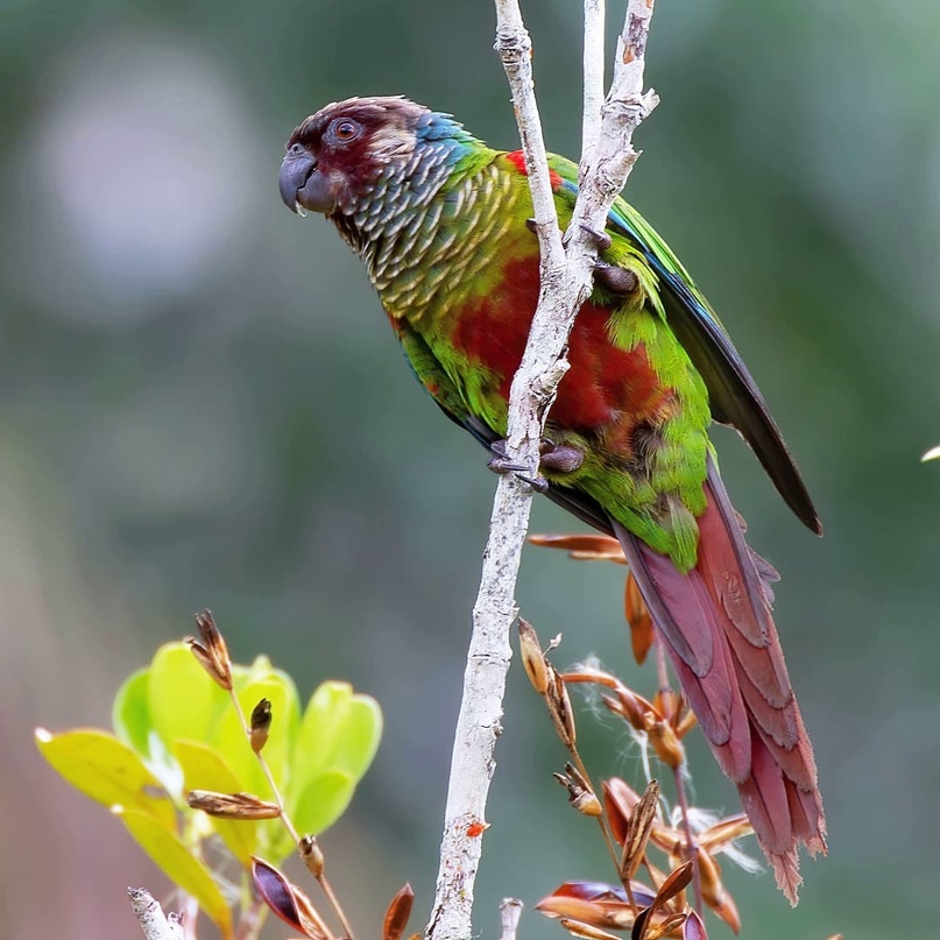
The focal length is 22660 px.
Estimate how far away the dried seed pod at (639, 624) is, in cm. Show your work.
Edges: (629, 572), (647, 659)
Physical size ≈ 2.0 cm
Size in the image = √((647 − 629)² + (659 − 572)²) = 89 px
Depth = focal length × physical size ÷ size in the image = 22660 × 2.0 ÷ 89 = 509.2 cm
